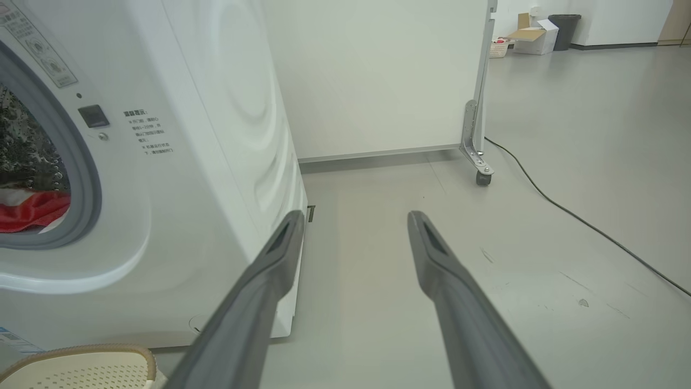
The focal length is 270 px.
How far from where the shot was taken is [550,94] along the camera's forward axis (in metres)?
1.56

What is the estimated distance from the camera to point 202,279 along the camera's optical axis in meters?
0.41

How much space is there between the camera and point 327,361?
0.52m

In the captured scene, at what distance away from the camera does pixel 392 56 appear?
81.5 cm

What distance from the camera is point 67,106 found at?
0.26m

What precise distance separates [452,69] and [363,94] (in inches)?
11.73

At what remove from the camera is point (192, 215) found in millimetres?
327

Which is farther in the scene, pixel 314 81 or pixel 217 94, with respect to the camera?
pixel 314 81

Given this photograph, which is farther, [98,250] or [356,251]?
[356,251]

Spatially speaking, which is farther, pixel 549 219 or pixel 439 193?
pixel 439 193

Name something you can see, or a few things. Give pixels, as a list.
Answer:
- dark cable (594, 228)

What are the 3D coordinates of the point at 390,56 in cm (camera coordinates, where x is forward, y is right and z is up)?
(81.2, 15.1, 48.6)

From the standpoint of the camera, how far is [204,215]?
12.97 inches

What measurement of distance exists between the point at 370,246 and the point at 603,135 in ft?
3.96

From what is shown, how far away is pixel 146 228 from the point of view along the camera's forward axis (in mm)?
343

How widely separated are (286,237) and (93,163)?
344 millimetres

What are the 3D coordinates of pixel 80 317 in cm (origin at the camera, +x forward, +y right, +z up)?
(45.3, -46.2, -18.6)

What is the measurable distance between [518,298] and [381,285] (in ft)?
1.01
